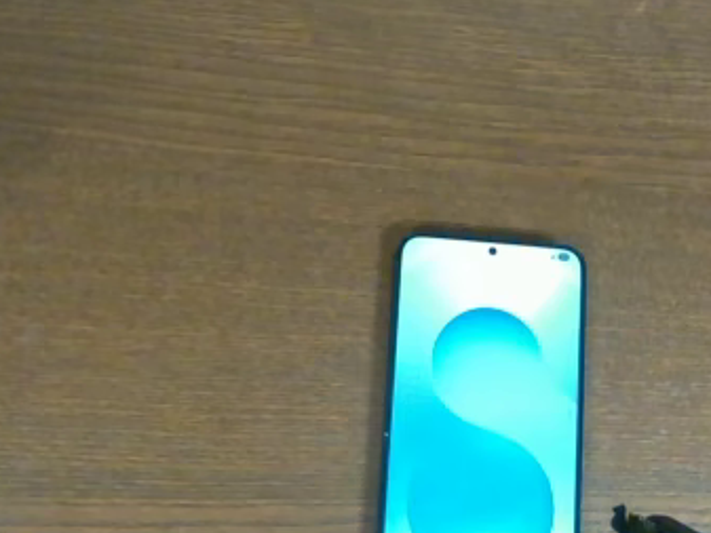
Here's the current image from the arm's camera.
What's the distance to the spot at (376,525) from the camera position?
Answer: The camera is 25.8 cm from the spot at (376,525).
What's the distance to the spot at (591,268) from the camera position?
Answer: The camera is 29.1 cm from the spot at (591,268).
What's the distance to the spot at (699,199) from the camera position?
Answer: The camera is 30.3 cm from the spot at (699,199).
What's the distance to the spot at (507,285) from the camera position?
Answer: The camera is 27.5 cm from the spot at (507,285).
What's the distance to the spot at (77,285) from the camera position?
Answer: The camera is 26.4 cm from the spot at (77,285).
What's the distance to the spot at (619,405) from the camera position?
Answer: The camera is 27.9 cm from the spot at (619,405).
